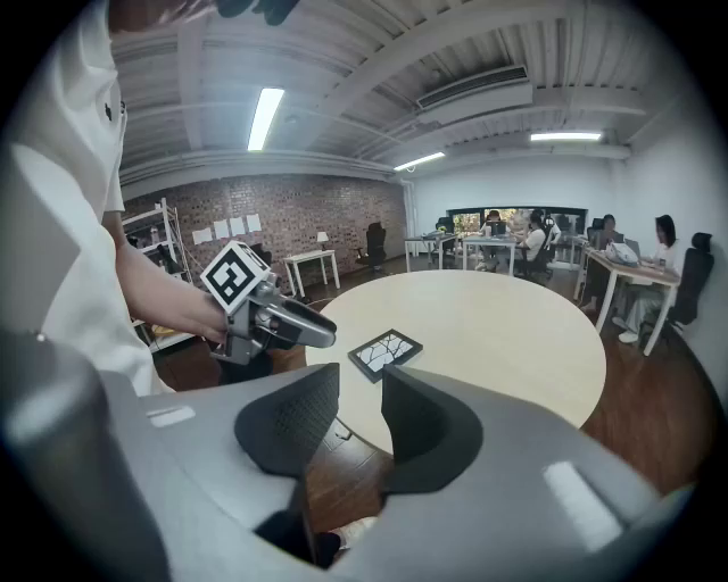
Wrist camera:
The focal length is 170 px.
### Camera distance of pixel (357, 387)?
Approximately 28.7cm

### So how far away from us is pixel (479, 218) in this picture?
Approximately 312.1cm

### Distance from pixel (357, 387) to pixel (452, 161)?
Approximately 408.0cm

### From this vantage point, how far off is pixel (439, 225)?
Approximately 354.8cm

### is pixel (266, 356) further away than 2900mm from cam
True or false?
False

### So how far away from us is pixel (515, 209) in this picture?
Approximately 249.2cm

